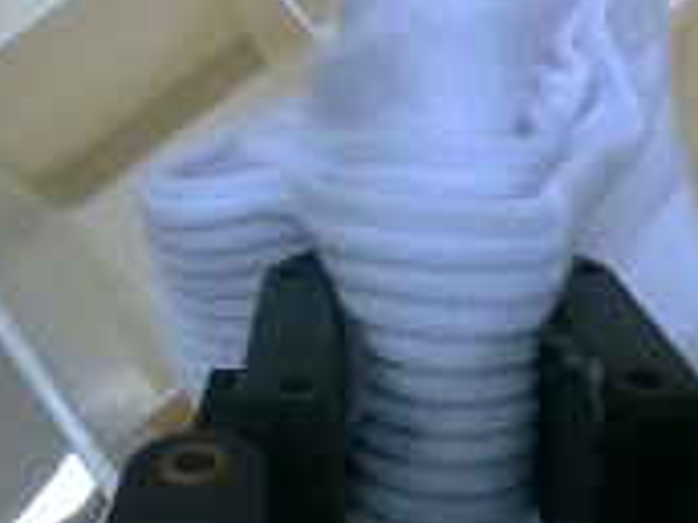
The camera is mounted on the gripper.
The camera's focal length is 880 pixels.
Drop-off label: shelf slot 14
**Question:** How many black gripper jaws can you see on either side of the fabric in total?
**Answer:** Two jaws.

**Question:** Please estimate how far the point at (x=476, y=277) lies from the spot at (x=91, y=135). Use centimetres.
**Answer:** About 12.1 cm.

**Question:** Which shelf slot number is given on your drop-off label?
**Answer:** The label gives shelf slot 14.

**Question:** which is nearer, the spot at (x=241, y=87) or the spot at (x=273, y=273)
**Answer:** The spot at (x=273, y=273).

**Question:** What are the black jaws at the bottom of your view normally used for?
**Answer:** They are used for gripping and holding objects.

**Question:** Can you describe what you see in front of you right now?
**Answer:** My dark gripper jaws are around a bunched piece of white knitted fabric with a ribbed band. More of the white fabric lies behind and beside it, and pale cream surfaces with light-coloured edges are in the background.

